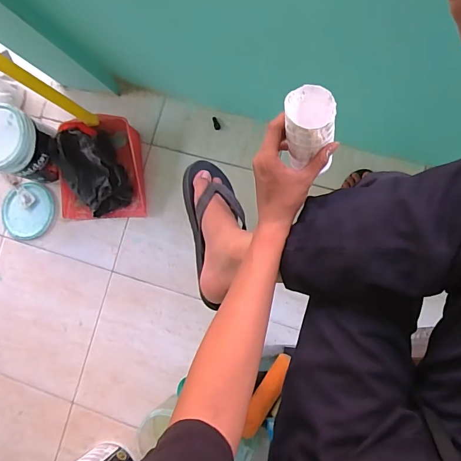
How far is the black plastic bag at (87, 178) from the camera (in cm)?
110.1
